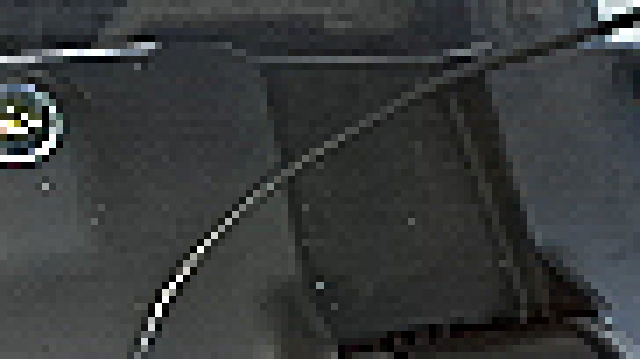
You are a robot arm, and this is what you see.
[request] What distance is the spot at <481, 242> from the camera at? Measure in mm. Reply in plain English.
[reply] The spot at <481, 242> is at a depth of 515 mm.
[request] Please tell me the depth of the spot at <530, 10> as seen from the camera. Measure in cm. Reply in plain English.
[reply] The spot at <530, 10> is at a depth of 93.4 cm.
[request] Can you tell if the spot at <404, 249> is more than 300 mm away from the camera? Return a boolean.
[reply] True
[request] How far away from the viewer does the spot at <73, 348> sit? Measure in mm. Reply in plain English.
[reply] Measured from the camera, the spot at <73, 348> is 369 mm away.
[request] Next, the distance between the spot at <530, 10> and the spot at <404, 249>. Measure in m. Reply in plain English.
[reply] The spot at <404, 249> lies at a distance from the spot at <530, 10> of about 0.579 m.
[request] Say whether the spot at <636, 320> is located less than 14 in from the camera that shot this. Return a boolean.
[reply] False
